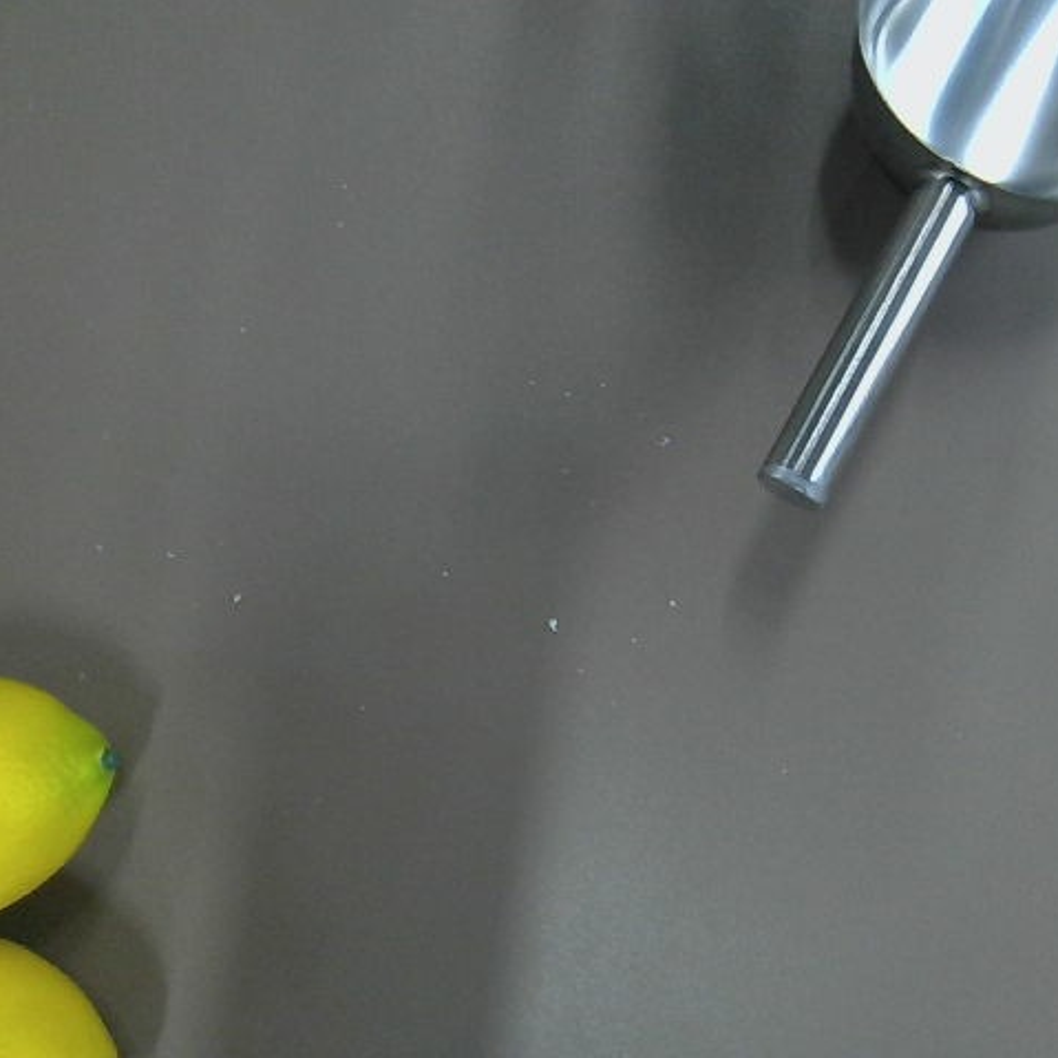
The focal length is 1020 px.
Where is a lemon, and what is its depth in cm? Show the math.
Pixel: (18, 771)
Opposite edges: (19, 683), (19, 895)
Size in the image = 895 − 683 = 212 px
Real size ≈ 5.7 cm
Distance = focal length × real size ÷ size in the image = 1020 × 5.7 ÷ 212 = 27.4 cm
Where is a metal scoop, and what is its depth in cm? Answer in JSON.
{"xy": [1014, 109], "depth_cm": 28.7}
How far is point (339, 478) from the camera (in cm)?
31.6
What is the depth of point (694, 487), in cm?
31.5
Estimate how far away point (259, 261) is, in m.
0.318
